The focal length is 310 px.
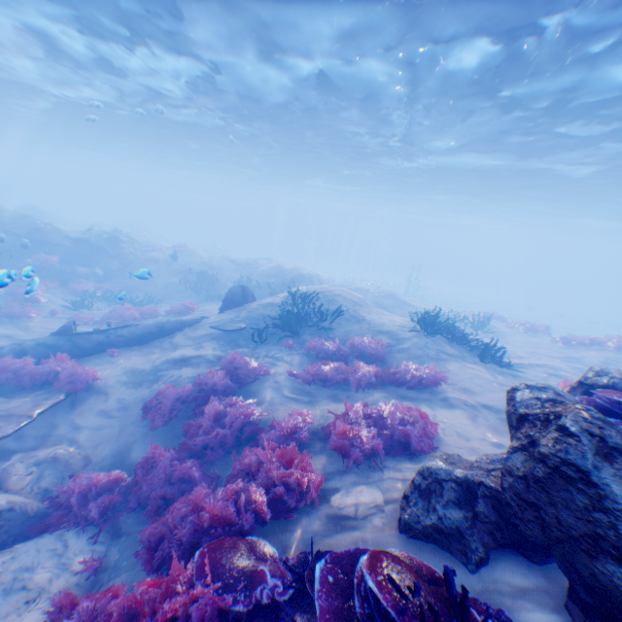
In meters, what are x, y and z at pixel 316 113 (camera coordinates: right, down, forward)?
(0.32, -11.94, 18.78)

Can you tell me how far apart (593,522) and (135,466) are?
23.1 ft

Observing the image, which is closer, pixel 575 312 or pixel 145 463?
pixel 145 463

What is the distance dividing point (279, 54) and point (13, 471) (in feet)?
54.3

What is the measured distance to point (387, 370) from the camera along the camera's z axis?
9.25m

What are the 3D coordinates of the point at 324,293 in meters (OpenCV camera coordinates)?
(0.57, -0.74, 13.55)

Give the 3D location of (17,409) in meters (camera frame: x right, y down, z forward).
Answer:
(-6.81, 2.28, 7.20)

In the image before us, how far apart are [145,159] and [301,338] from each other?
4404 cm

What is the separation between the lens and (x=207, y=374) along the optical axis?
28.7 ft

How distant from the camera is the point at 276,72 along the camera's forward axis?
14.7 meters

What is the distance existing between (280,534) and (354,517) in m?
1.06

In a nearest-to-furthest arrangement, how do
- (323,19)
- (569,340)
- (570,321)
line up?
(323,19), (569,340), (570,321)

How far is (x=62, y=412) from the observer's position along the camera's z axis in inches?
330

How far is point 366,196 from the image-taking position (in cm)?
4662

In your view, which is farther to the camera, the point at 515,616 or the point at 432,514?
the point at 432,514

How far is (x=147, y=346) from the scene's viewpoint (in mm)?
11547

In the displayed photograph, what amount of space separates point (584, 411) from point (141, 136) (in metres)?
37.8

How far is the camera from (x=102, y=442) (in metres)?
7.62

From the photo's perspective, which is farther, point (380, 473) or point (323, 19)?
point (323, 19)

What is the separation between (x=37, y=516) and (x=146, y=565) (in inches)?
136

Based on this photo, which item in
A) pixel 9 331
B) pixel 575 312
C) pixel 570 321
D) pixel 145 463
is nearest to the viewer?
pixel 145 463

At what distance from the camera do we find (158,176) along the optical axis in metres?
57.2

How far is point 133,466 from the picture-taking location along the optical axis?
271 inches
